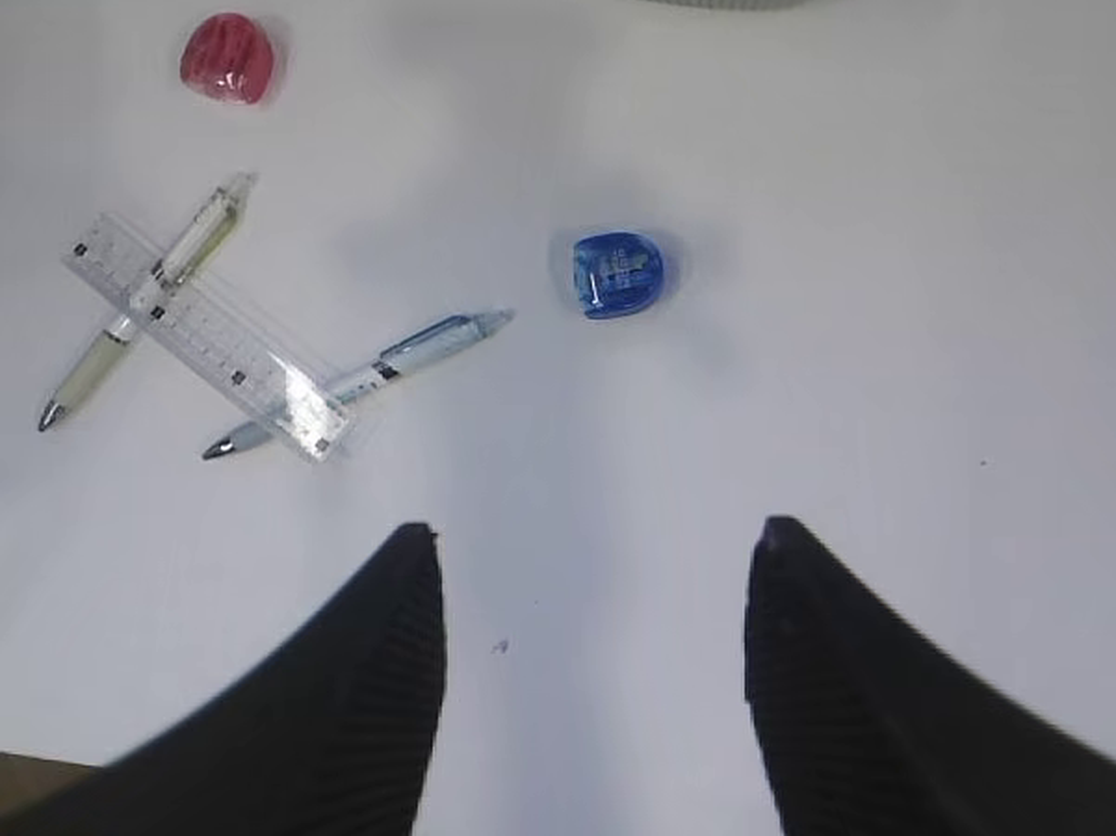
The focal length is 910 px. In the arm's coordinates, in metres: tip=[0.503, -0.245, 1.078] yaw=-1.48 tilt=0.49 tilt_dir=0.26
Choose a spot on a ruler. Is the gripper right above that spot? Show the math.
Ruler: pixel (207, 335)
Where the gripper would land: (637, 448)
Error right in the image ≈ -0.201 m
Error up in the image ≈ 0.054 m
Image right, in the arm's axes = (cos(yaw), sin(yaw)) = (cos(-1.48), sin(-1.48)) = (0.091, -0.996)
Image up, in the arm's axes = (-sin(yaw), cos(yaw)) = (0.996, 0.091)
Move = error right · image right + error up · image up = -0.201 · (0.091, -0.996) + 0.054 · (0.996, 0.091) = (0.035, 0.205) m
Goal = tip + move = (0.503, -0.245) + (0.035, 0.205) = (0.538, -0.040) m
Length of the move = √(0.035² + 0.205²) = 0.208 m
Lined up (within 0.02 m)? 0.208 ≥ 0.02, so no
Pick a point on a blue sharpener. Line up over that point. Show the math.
Blue sharpener: pixel (617, 274)
Where the gripper would land: (637, 448)
Error right in the image ≈ -0.008 m
Error up in the image ≈ 0.077 m
Image right, in the arm's axes = (cos(yaw), sin(yaw)) = (cos(-1.48), sin(-1.48)) = (0.091, -0.996)
Image up, in the arm's axes = (-sin(yaw), cos(yaw)) = (0.996, 0.091)
Move = error right · image right + error up · image up = -0.008 · (0.091, -0.996) + 0.077 · (0.996, 0.091) = (0.076, 0.015) m
Goal = tip + move = (0.503, -0.245) + (0.076, 0.015) = (0.579, -0.230) m
Length of the move = √(0.076² + 0.015²) = 0.077 m
Lined up before moving (within 0.02 m)? 0.077 ≥ 0.02, so no
